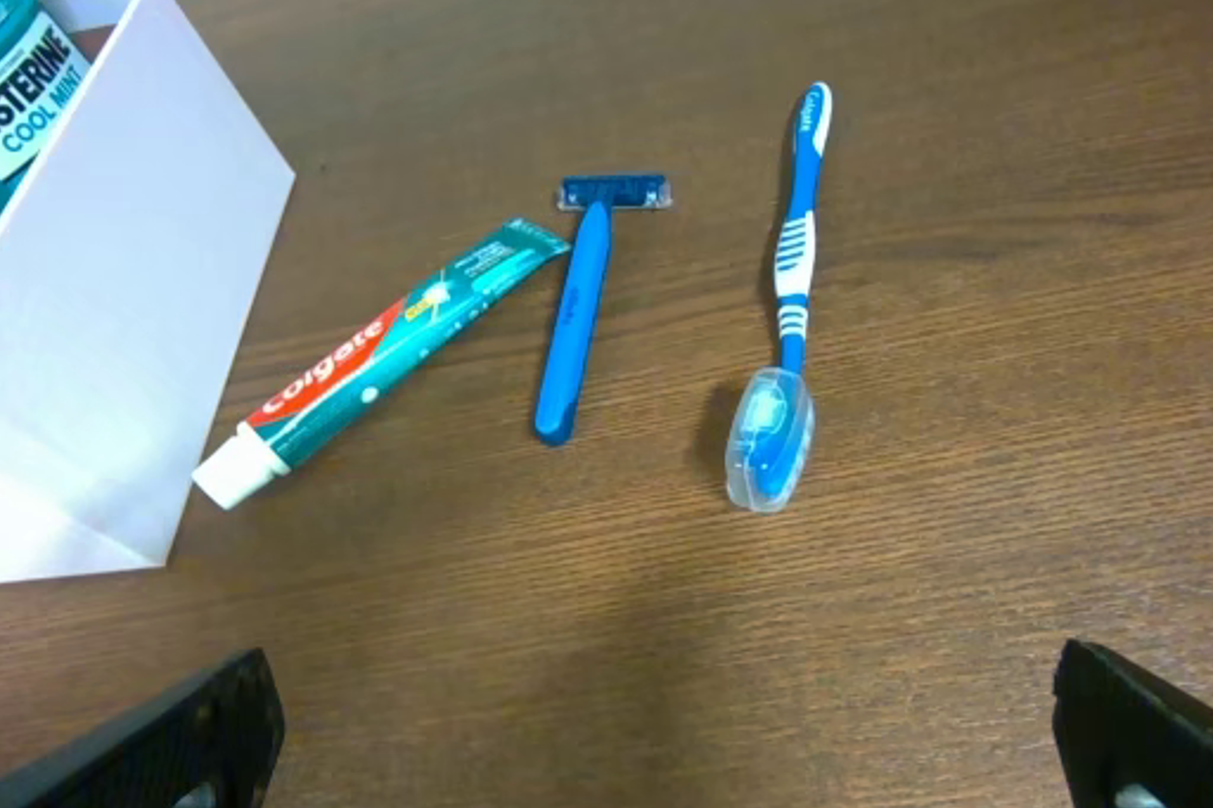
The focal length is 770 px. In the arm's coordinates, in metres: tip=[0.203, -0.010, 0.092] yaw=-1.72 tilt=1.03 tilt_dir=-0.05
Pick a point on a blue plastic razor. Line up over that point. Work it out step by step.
Blue plastic razor: pixel (593, 195)
Going straight down, the gripper lands at: (722, 802)
Offset right in the image ≈ -0.038 m
Offset up in the image ≈ 0.209 m
Image right, in the arm's axes = (cos(yaw), sin(yaw)) = (cos(-1.72), sin(-1.72)) = (-0.149, -0.989)
Image up, in the arm's axes = (-sin(yaw), cos(yaw)) = (0.989, -0.149)
Move = offset right * image right + offset up * image up = -0.038 * (-0.149, -0.989) + 0.209 * (0.989, -0.149) = (0.212, 0.006) m
New position = tip + move = (0.203, -0.010) + (0.212, 0.006) = (0.415, -0.004) m
Length of the move = sqrt(0.212^2 + 0.006^2) = 0.212 m
Lined up before the move (within 0.02 m)? 0.212 >= 0.02, so no
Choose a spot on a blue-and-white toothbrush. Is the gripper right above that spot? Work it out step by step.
Blue-and-white toothbrush: pixel (766, 444)
Going straight down, the gripper lands at: (722, 802)
Offset right in the image ≈ 0.018 m
Offset up in the image ≈ 0.085 m
Image right, in the arm's axes = (cos(yaw), sin(yaw)) = (cos(-1.72), sin(-1.72)) = (-0.149, -0.989)
Image up, in the arm's axes = (-sin(yaw), cos(yaw)) = (0.989, -0.149)
Move = offset right * image right + offset up * image up = 0.018 * (-0.149, -0.989) + 0.085 * (0.989, -0.149) = (0.081, -0.030) m
New position = tip + move = (0.203, -0.010) + (0.081, -0.030) = (0.284, -0.040) m
Length of the move = sqrt(0.081^2 + (-0.030)^2) = 0.086 m
Lined up (within 0.02 m)? 0.086 >= 0.02, so no
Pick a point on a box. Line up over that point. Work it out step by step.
Box: pixel (62, 375)
Going straight down, the gripper lands at: (722, 802)
Offset right in the image ≈ -0.173 m
Offset up in the image ≈ 0.101 m
Image right, in the arm's axes = (cos(yaw), sin(yaw)) = (cos(-1.72), sin(-1.72)) = (-0.149, -0.989)
Image up, in the arm's axes = (-sin(yaw), cos(yaw)) = (0.989, -0.149)
Move = offset right * image right + offset up * image up = -0.173 * (-0.149, -0.989) + 0.101 * (0.989, -0.149) = (0.126, 0.156) m
New position = tip + move = (0.203, -0.010) + (0.126, 0.156) = (0.329, 0.146) m
Length of the move = sqrt(0.126^2 + 0.156^2) = 0.201 m
Lined up before the move (within 0.02 m)? 0.201 >= 0.02, so no
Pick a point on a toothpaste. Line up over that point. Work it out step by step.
Toothpaste: pixel (339, 387)
Going straight down, the gripper lands at: (722, 802)
Offset right in the image ≈ -0.116 m
Offset up in the image ≈ 0.120 m
Image right, in the arm's axes = (cos(yaw), sin(yaw)) = (cos(-1.72), sin(-1.72)) = (-0.149, -0.989)
Image up, in the arm's axes = (-sin(yaw), cos(yaw)) = (0.989, -0.149)
Move = offset right * image right + offset up * image up = -0.116 * (-0.149, -0.989) + 0.120 * (0.989, -0.149) = (0.136, 0.097) m
New position = tip + move = (0.203, -0.010) + (0.136, 0.097) = (0.339, 0.087) m
Length of the move = sqrt(0.136^2 + 0.097^2) = 0.167 m
Lined up before the move (within 0.02 m)? 0.167 >= 0.02, so no
